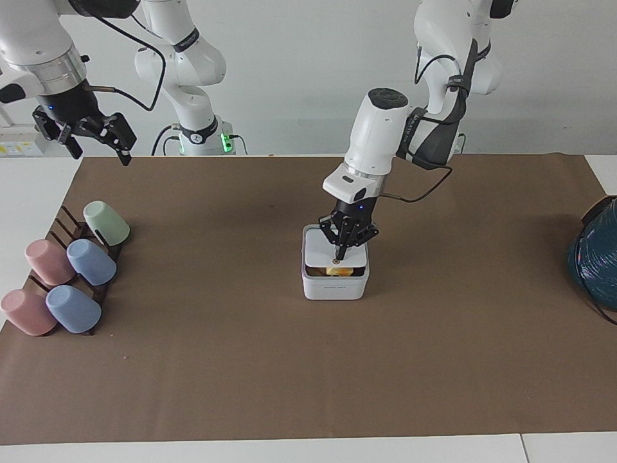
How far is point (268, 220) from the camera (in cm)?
109.9
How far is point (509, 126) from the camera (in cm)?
200.2
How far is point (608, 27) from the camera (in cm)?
159.4
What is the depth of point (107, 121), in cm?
62.6
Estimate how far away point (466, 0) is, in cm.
72.0
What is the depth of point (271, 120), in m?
1.904
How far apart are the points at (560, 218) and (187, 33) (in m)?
1.136
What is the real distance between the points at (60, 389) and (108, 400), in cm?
11.0
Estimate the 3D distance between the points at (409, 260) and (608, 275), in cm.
44.2
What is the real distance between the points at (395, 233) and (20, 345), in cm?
92.7
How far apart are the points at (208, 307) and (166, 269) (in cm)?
15.8
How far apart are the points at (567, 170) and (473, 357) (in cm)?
72.3
